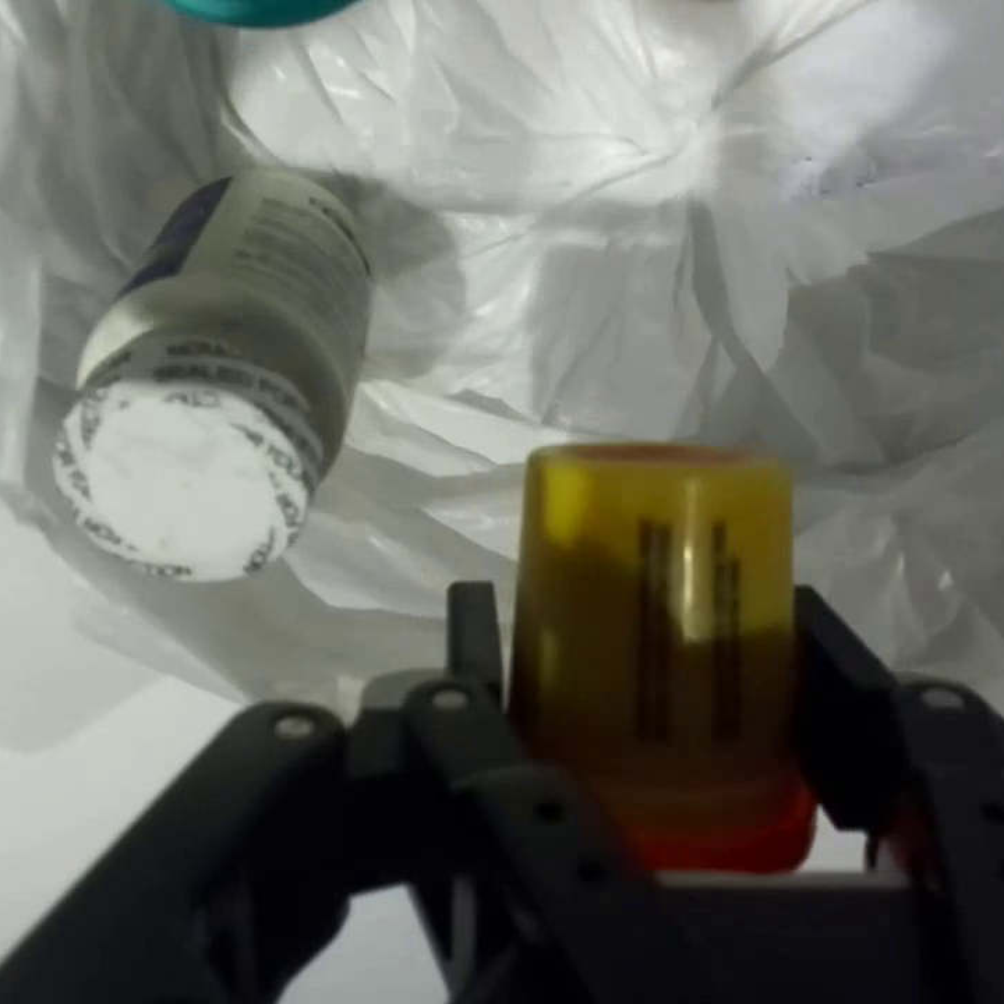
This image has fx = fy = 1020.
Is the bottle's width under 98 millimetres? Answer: yes
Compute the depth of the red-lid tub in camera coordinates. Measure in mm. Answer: 145 millimetres
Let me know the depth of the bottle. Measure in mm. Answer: 153 millimetres
